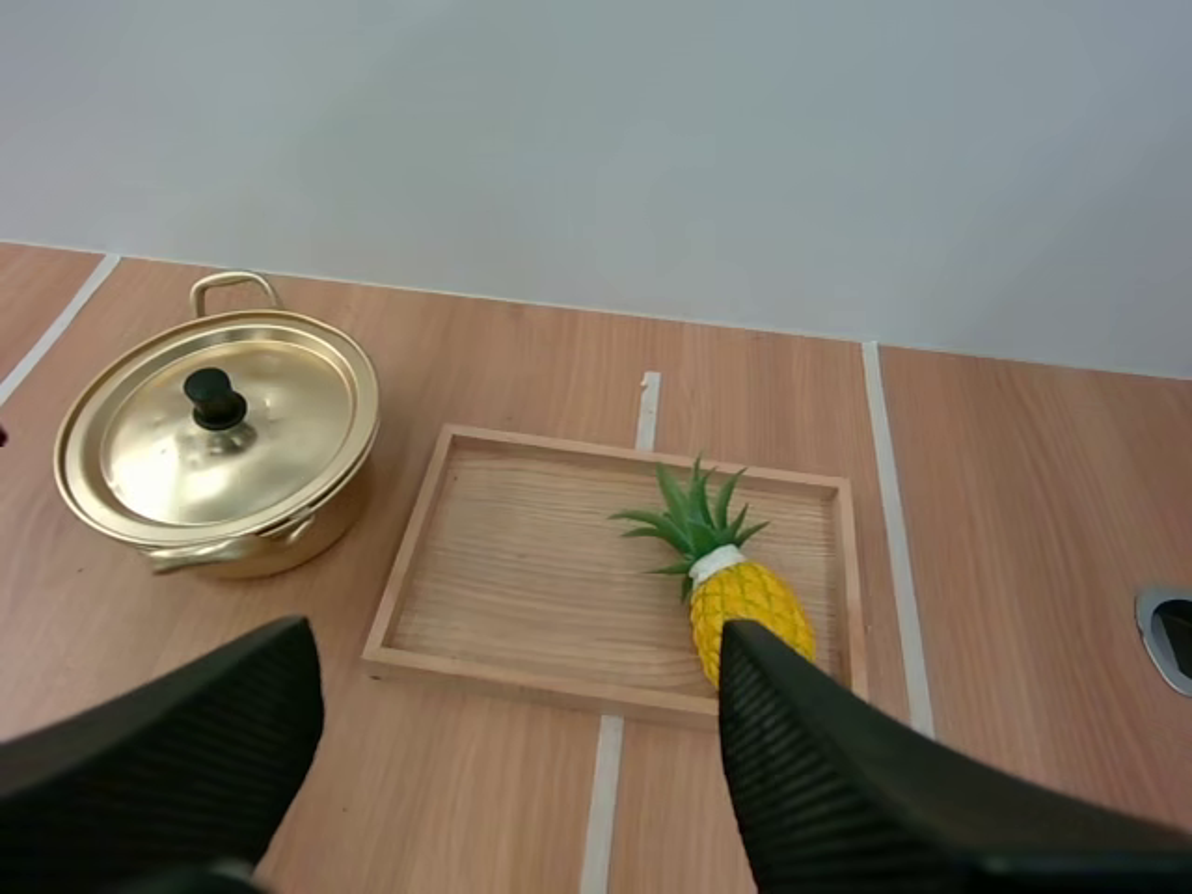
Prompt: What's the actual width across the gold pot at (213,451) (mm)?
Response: Approx. 167 mm.

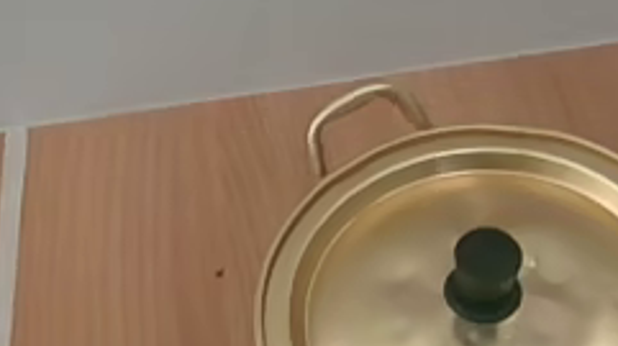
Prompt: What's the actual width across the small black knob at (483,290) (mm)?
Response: Approx. 22 mm.

